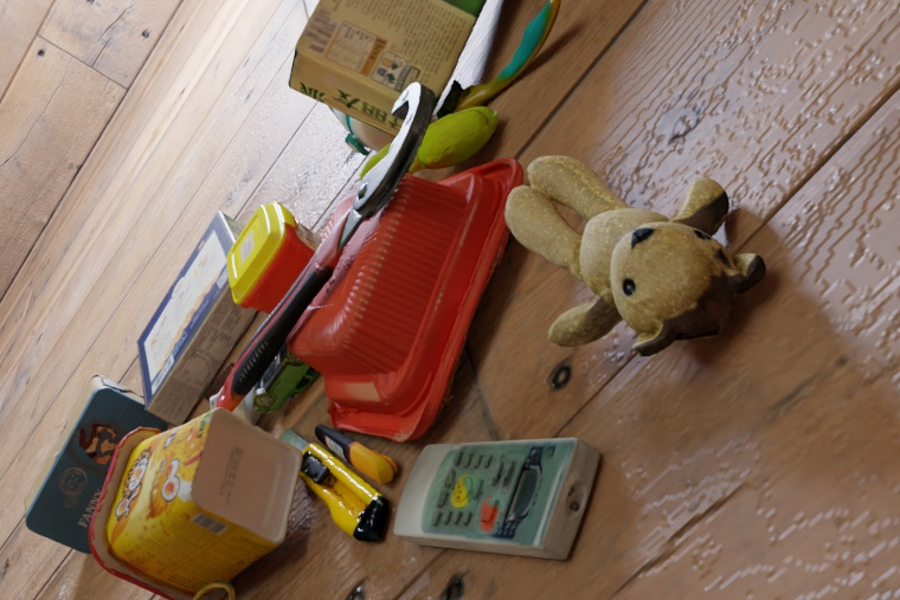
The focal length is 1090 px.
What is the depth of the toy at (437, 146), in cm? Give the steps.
Edge pixels: (361, 175), (498, 117)
Real size across the view ≈ 10.5 cm
Size in pixels = √((498 − 361)² + (175 − 117)²) = 149 px
Depth = focal length × real size ÷ size in pixels = 1090 × 10.5 ÷ 149 = 76.8 cm
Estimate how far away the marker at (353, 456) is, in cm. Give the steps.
Edge pixels: (314, 433), (396, 476)
Real size across the view ≈ 6.0 cm
Size in pixels = √((396 − 314)² + (476 − 433)²) = 93 px
Depth = focal length × real size ÷ size in pixels = 1090 × 6.0 ÷ 93 = 70.3 cm
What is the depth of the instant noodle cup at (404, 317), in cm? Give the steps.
Edge pixels: (497, 158), (385, 439)
Real size across the view ≈ 19.4 cm
Size in pixels = √((497 − 385)² + (439 − 158)²) = 302 px
Depth = focal length × real size ÷ size in pixels = 1090 × 19.4 ÷ 302 = 70.0 cm
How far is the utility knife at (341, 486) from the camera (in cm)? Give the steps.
Edge pixels: (279, 437), (386, 530)
Real size across the view ≈ 9.6 cm
Size in pixels = √((386 − 279)² + (530 − 437)²) = 142 px
Depth = focal length × real size ÷ size in pixels = 1090 × 9.6 ÷ 142 = 73.7 cm
